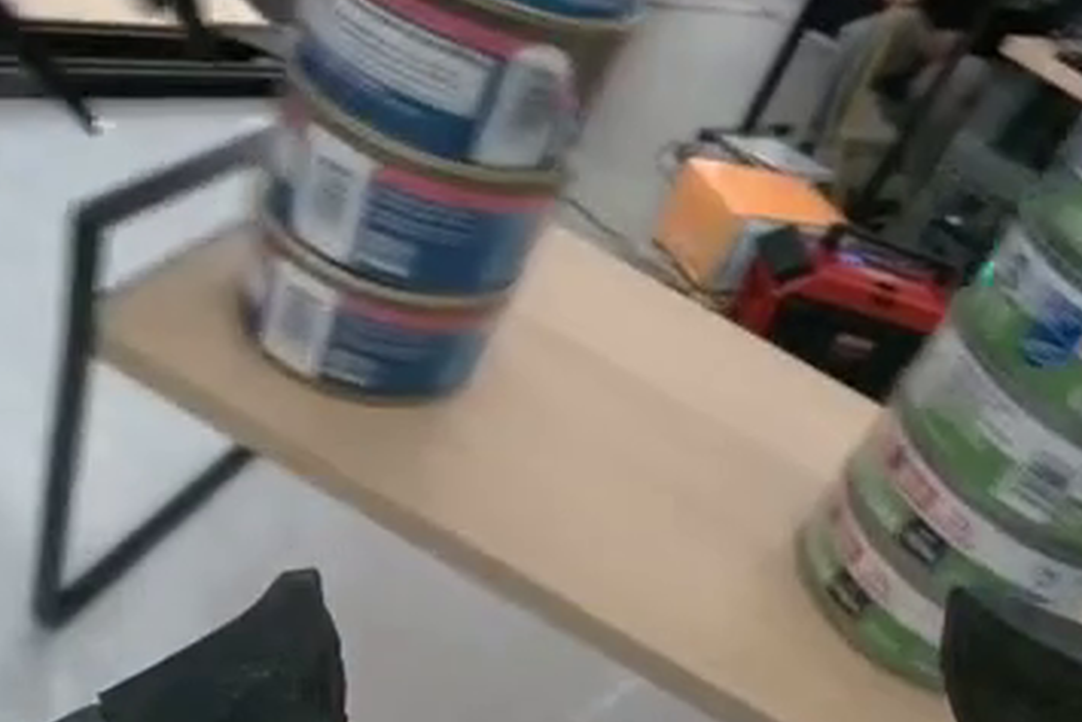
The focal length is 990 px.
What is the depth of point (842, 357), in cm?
214.7
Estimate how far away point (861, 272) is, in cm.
204.9
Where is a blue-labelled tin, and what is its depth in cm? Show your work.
Position in the image: (428, 230)
Endpoints: (276, 169), (525, 251)
Span in pixels = sqrt((525 - 276)^2 + (251 - 169)^2) = 262 px
Real span ≈ 6.9 cm
Distance from the camera = focal length * real span / span in pixels = 990 * 6.9 / 262 = 26.1 cm
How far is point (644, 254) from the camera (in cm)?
259.4
